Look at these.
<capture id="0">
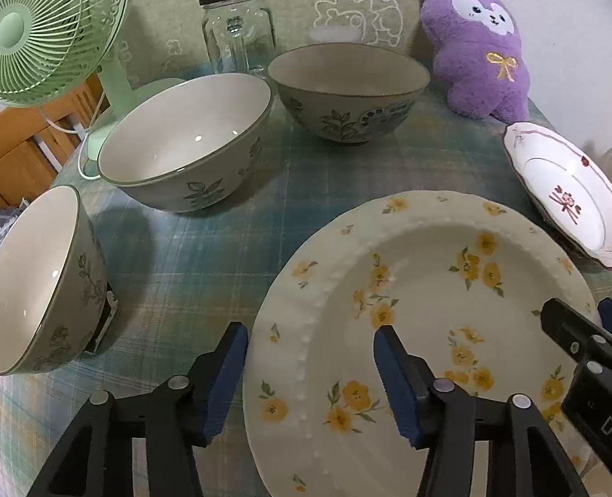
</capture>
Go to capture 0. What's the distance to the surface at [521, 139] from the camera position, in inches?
~7.8 inches.
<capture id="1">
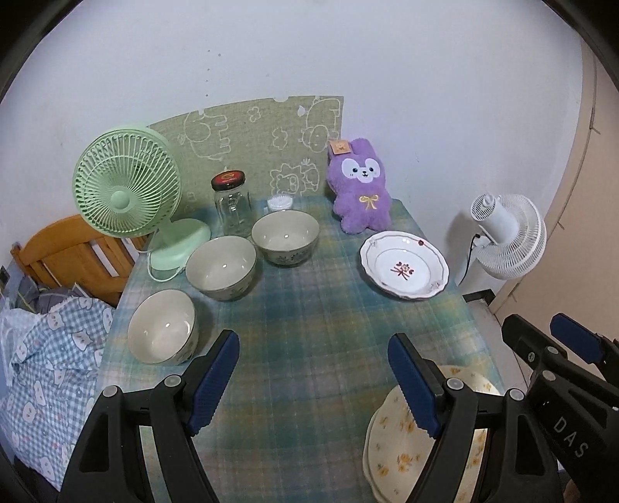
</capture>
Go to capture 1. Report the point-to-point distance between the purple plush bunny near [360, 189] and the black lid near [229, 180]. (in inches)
~10.7 inches.
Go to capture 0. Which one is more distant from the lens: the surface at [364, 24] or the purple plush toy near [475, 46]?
The surface at [364, 24].
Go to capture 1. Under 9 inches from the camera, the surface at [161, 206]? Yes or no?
No.
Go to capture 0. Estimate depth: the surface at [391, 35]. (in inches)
~12.2 inches.
